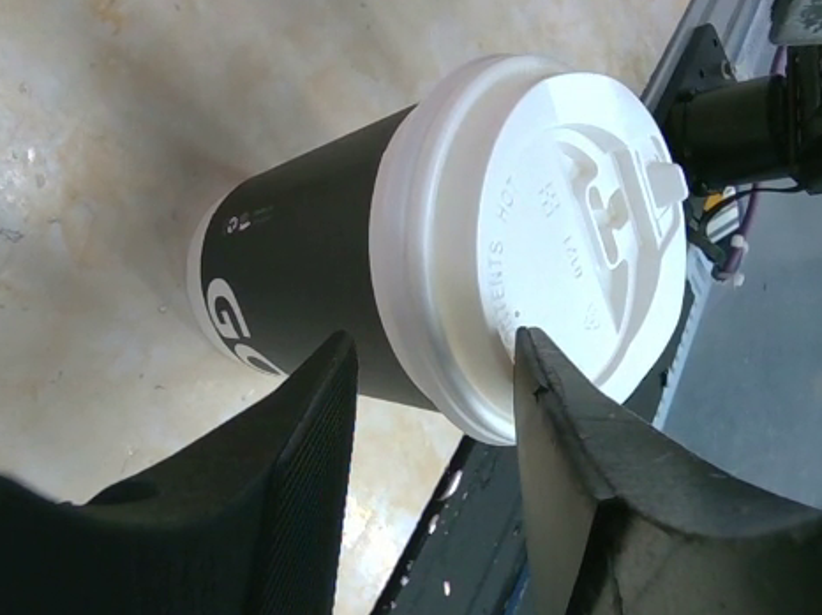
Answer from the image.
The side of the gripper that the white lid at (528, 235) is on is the right.
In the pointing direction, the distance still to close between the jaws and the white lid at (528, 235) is 22 millimetres.
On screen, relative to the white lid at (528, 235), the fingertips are lower.
